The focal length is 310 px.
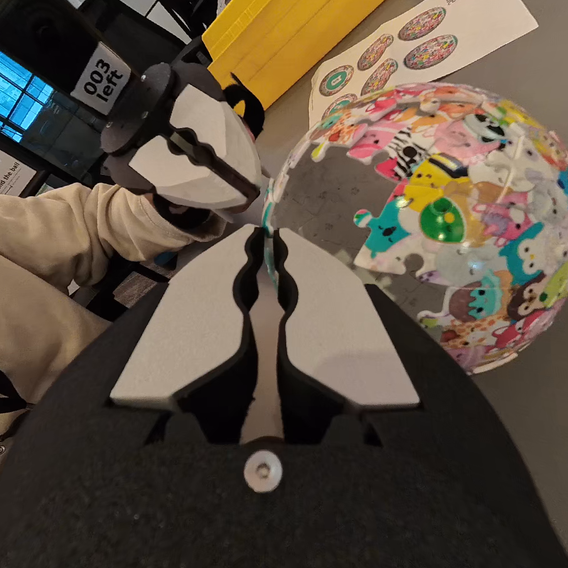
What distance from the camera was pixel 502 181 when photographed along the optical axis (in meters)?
0.088

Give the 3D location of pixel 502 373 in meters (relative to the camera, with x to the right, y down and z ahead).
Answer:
(0.109, 0.044, 0.167)

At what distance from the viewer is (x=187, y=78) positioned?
0.598ft

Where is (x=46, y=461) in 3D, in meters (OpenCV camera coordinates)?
(-0.041, 0.030, 0.054)

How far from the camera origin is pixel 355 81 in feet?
1.128

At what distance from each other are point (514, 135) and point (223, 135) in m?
0.119

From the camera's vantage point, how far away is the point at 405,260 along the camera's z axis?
95 millimetres

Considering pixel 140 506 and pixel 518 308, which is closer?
pixel 140 506

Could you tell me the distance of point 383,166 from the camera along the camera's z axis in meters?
0.096

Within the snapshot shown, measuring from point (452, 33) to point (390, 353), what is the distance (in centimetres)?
35.1

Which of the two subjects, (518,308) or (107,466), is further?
(518,308)

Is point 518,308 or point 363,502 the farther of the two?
point 518,308

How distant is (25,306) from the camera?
1.139 ft

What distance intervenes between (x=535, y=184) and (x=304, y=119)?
1.139 ft

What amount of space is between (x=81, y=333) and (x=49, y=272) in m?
0.096

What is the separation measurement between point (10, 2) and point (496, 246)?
234 mm

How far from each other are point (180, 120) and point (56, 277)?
0.362m

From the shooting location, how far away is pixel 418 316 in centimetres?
10.0

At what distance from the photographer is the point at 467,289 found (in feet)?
0.308

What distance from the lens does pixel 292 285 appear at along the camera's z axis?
9.5cm

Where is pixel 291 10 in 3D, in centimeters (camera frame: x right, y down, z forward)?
(1.0, -34.1, 35.7)
